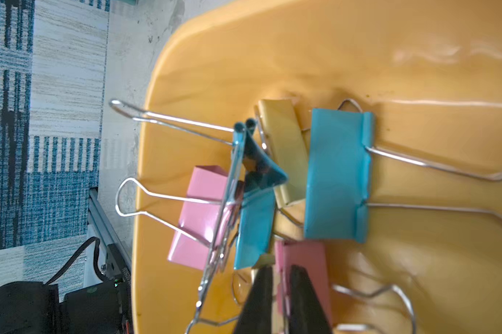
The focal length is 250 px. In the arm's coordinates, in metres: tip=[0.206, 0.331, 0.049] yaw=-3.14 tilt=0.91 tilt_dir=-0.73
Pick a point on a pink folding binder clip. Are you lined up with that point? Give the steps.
Pink folding binder clip: at (303, 256)
Where the gripper would land if lowered vertically: (313, 268)
Offset right in the image ~ 0.001 m
Offset up in the image ~ 0.007 m
Image right, in the arm's axes = (cos(yaw), sin(yaw)) = (cos(-3.14), sin(-3.14)) = (-1.000, -0.002)
Image up, in the arm's axes = (-sin(yaw), cos(yaw)) = (0.002, -1.000)
Move = offset right * image right + offset up * image up = 0.001 * (-1.000, -0.002) + 0.007 * (0.002, -1.000) = (-0.001, -0.007) m
New position = tip + move = (0.206, 0.331) + (-0.001, -0.007) = (0.205, 0.324) m
Distance to move = sqrt((-0.001)**2 + (-0.007)**2) = 0.007 m
Lined up (within 0.02 m)? 0.007 < 0.02, so yes
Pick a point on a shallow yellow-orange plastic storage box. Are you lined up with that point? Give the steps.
Shallow yellow-orange plastic storage box: at (426, 22)
Where the gripper would land if lowered vertically: (313, 268)
Offset right in the image ~ 0.056 m
Offset up in the image ~ 0.073 m
Image right, in the arm's axes = (cos(yaw), sin(yaw)) = (cos(-3.14), sin(-3.14)) = (-1.000, -0.002)
Image up, in the arm's axes = (-sin(yaw), cos(yaw)) = (0.002, -1.000)
Move = offset right * image right + offset up * image up = 0.056 * (-1.000, -0.002) + 0.073 * (0.002, -1.000) = (-0.056, -0.073) m
New position = tip + move = (0.206, 0.331) + (-0.056, -0.073) = (0.150, 0.258) m
Distance to move = sqrt((-0.056)**2 + (-0.073)**2) = 0.092 m
Lined up (within 0.02 m)? 0.092 >= 0.02, so no
